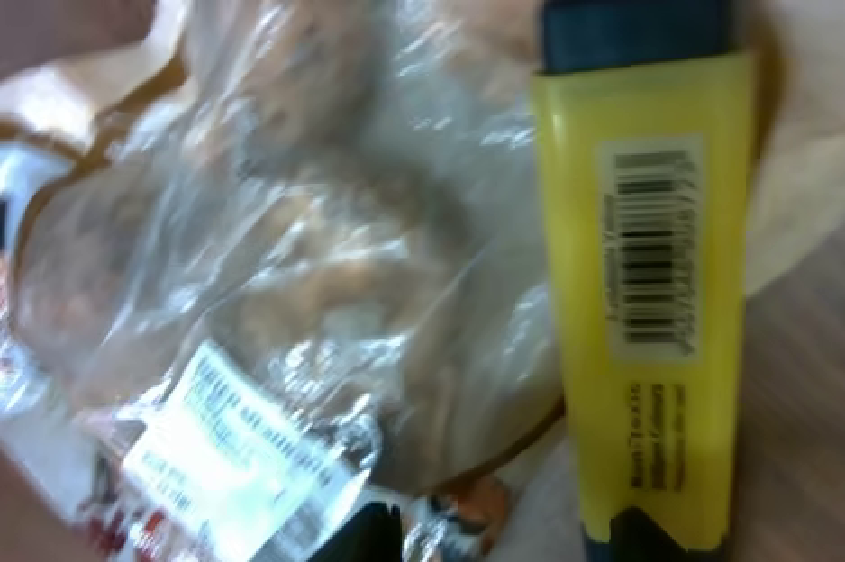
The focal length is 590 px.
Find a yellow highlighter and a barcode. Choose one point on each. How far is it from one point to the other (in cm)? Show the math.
Yellow highlighter: at (645, 83), depth ≈ 7.4 cm
Barcode: at (653, 200), depth ≈ 7.8 cm
Offset in the image plane ≈ 1.4 cm
Depth offset = 7.8 - 7.4 = 0.4 cm
Total distance = √(offset in the image plane² + depth offset²) = √(1.4² + 0.4²) = 1.5 cm
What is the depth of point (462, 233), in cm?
9.8
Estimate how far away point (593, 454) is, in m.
0.095
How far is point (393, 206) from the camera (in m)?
0.097
